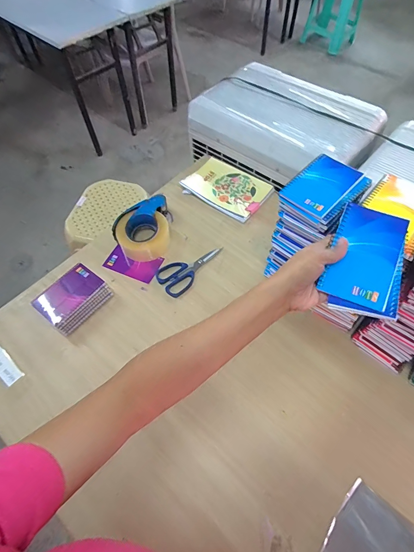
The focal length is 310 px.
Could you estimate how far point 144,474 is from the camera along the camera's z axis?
1.846 ft

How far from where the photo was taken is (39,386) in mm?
652

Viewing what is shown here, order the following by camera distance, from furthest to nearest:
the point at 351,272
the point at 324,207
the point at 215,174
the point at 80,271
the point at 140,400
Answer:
1. the point at 215,174
2. the point at 80,271
3. the point at 324,207
4. the point at 351,272
5. the point at 140,400

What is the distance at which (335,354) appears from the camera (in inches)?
26.32

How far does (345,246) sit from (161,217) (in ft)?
1.634

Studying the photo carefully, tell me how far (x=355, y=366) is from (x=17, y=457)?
0.616 meters

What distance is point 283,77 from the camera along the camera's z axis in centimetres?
110.2

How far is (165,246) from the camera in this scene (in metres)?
0.816

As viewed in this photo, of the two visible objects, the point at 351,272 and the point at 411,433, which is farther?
the point at 411,433

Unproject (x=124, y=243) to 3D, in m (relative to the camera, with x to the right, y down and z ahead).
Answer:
(-0.210, -0.083, 0.798)

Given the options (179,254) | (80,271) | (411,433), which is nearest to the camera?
(411,433)

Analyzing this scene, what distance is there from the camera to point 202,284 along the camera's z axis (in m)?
0.766

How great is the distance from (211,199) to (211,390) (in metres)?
0.529

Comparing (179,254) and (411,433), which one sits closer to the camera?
(411,433)

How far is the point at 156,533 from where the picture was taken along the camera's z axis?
0.523 m

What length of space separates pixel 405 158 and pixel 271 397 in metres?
0.708

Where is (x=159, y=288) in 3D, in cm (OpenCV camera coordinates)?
(-11.5, 2.9, 75.7)

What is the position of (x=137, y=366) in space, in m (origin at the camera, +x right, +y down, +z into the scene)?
(-0.083, 0.108, 0.374)

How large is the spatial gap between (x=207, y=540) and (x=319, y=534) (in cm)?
18.5

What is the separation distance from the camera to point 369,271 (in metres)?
0.407

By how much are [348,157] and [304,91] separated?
370 mm

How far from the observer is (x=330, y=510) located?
1.723 ft
